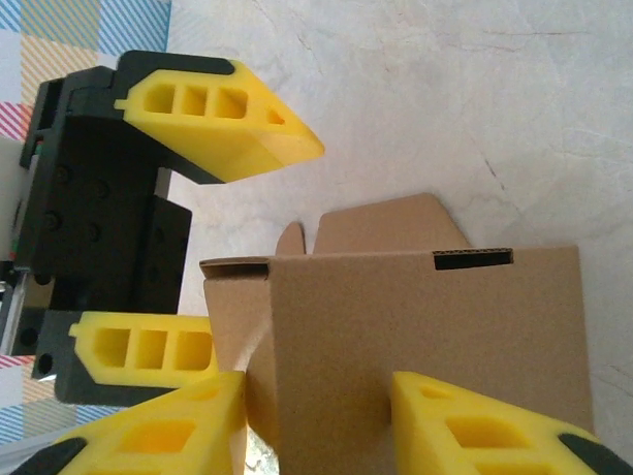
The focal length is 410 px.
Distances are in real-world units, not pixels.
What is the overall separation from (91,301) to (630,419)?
20.0cm

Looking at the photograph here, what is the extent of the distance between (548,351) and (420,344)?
66 mm

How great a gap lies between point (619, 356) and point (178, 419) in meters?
0.159

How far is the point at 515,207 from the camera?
18.0cm

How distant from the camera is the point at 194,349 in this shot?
0.119 metres

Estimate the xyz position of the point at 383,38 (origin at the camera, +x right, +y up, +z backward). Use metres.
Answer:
(0.040, 0.118, -0.240)

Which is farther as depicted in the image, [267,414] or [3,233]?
[3,233]

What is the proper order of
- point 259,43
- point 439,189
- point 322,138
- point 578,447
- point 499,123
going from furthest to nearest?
1. point 259,43
2. point 322,138
3. point 439,189
4. point 499,123
5. point 578,447

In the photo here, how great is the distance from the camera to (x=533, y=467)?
0.190ft

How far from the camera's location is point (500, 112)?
0.607 ft

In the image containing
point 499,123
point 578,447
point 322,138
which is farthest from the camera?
point 322,138

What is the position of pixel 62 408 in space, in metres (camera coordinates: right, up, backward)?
(-0.474, -0.319, -0.744)

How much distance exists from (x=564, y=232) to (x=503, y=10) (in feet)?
0.339

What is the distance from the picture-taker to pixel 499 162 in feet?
0.609

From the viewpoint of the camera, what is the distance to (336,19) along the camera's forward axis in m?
0.273

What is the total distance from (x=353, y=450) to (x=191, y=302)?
435 millimetres

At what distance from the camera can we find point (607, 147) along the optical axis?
0.499ft

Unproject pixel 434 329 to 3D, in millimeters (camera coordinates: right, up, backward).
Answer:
(30, -23, -102)

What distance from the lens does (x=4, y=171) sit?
0.476 ft

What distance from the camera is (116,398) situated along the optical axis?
0.113m

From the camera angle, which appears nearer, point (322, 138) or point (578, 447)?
point (578, 447)

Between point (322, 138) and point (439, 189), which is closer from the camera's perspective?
point (439, 189)

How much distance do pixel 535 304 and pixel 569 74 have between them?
0.096 meters
